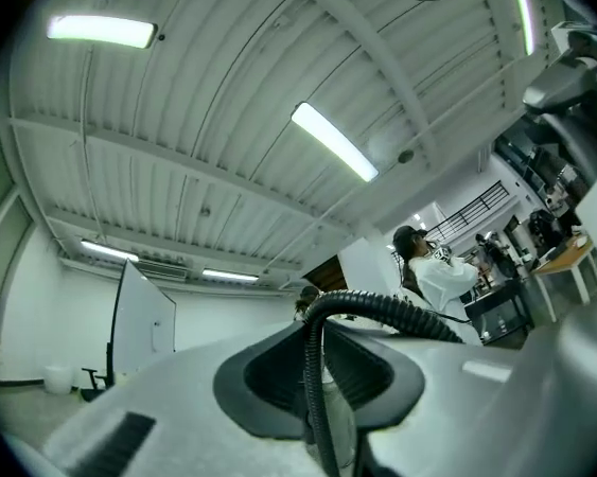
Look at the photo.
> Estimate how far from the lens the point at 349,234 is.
around 3002 mm
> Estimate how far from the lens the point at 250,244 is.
around 3071 mm
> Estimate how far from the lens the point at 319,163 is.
around 1921 mm
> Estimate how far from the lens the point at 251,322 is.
around 3986 mm
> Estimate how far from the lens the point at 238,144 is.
around 1552 mm
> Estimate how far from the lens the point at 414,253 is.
around 931 mm
